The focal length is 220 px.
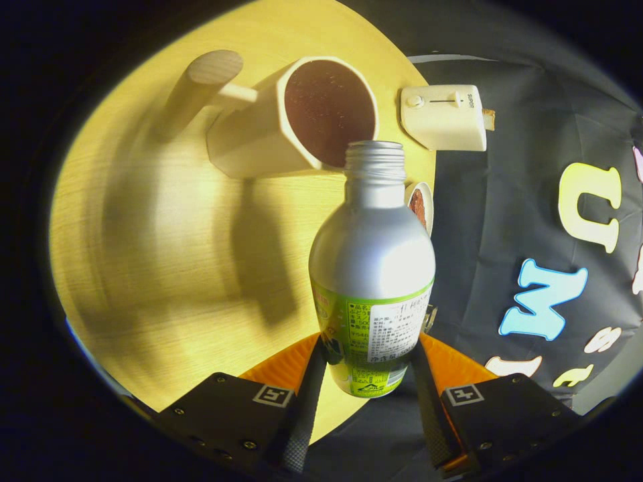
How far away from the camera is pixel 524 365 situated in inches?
16.36

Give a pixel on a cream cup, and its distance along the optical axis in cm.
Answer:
(300, 120), 18.9 cm

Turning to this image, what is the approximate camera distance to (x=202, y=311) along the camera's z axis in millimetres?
192

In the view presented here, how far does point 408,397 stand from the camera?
2.023 feet

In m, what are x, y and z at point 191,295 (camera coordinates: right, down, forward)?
(-0.132, 0.058, 0.185)

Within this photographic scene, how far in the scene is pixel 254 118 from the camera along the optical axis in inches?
4.17

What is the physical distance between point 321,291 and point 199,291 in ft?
0.521

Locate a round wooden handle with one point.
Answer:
(199, 87)

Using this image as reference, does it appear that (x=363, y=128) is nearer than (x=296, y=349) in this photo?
No

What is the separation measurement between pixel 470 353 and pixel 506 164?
0.799 meters

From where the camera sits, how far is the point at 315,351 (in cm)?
11.8

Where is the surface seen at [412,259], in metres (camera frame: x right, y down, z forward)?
(0.036, 0.008, 0.080)

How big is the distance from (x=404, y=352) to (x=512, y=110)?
89.2 cm

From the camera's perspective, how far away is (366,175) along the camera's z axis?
0.082 meters

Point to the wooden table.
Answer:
[156, 248]

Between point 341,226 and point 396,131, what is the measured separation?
1.295ft

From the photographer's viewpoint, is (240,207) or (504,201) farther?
(504,201)

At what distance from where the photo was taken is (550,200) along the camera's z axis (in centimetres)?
37.9

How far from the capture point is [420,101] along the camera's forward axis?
1.006 feet

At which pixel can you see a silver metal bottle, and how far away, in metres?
(372,254), 0.079 metres

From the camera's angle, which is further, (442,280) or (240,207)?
(442,280)
